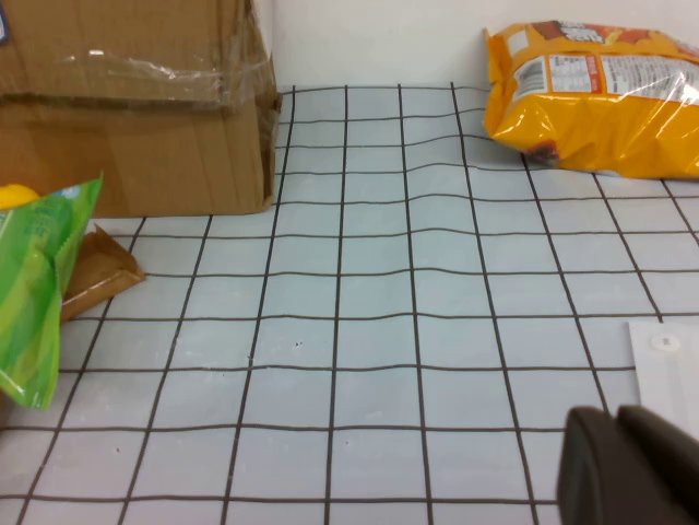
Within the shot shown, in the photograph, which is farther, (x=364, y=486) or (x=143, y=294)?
(x=143, y=294)

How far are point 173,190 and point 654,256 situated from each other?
331mm

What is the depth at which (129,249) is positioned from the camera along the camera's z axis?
0.455 m

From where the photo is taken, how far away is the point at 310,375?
1.219ft

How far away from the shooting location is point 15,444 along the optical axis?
0.340 metres

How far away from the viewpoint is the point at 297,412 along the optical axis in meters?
0.353

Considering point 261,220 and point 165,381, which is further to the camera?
point 261,220

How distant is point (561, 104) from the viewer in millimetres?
467

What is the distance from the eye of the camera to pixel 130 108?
41.2cm

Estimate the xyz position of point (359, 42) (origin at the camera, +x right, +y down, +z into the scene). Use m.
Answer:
(0.011, -0.212, 0.602)

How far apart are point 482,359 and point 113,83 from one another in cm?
27.0

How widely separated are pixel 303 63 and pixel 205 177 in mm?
213

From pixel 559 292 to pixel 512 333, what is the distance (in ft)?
0.165

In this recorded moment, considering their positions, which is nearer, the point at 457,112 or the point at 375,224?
the point at 375,224

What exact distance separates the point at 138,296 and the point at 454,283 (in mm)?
201

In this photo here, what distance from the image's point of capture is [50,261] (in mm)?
336

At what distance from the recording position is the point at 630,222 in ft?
1.553

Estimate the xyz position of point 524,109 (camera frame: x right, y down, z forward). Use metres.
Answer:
(0.126, -0.119, 0.475)

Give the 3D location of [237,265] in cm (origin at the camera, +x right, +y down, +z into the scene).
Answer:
(-7.3, -0.8, 44.2)

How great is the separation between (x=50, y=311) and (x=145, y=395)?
0.070 meters

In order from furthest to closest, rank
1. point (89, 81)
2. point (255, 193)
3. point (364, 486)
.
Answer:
point (255, 193), point (89, 81), point (364, 486)

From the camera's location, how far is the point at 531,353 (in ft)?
1.255

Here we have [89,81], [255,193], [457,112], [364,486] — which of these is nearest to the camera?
[364,486]
